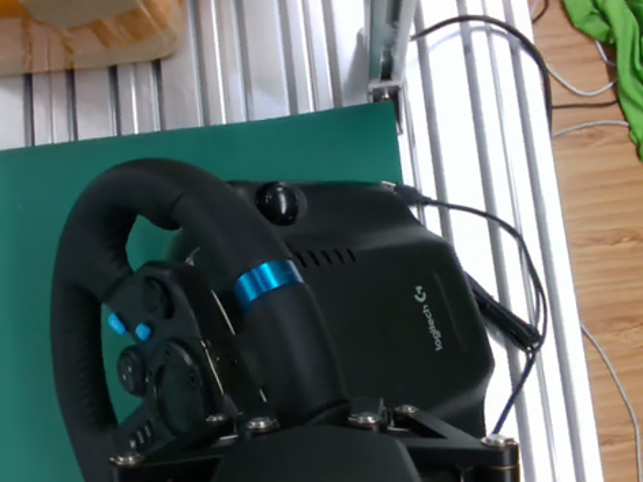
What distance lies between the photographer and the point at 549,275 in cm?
51.1

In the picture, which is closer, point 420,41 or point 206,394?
point 206,394

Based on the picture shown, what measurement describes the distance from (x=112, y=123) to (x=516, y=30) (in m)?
0.37

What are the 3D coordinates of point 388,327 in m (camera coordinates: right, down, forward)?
(0.044, 0.056, 0.396)

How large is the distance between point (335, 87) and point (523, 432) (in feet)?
1.08

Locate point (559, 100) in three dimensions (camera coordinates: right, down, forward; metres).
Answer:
(0.540, -0.320, 1.409)

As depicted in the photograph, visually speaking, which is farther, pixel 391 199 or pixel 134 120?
pixel 134 120

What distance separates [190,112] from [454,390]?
0.33 m

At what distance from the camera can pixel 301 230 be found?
0.39 m

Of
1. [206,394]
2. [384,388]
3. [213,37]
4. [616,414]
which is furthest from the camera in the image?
[616,414]

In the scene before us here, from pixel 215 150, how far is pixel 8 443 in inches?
11.97

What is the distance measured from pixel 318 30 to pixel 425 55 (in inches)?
3.88

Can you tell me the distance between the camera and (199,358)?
0.997 feet

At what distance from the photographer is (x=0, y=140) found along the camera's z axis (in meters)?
0.55

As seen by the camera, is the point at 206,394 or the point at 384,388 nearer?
the point at 206,394

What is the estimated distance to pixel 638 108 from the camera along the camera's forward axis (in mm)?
1375

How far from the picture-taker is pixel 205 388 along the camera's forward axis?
11.85 inches

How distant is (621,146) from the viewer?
1387 mm

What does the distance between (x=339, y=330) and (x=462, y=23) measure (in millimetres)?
324

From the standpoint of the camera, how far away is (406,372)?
1.291 ft

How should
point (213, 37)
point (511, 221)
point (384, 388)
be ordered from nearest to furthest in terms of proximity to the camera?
point (384, 388) < point (511, 221) < point (213, 37)

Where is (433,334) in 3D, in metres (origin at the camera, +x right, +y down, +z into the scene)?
(0.076, 0.063, 0.418)

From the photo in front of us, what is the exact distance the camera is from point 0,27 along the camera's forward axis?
1.543 feet
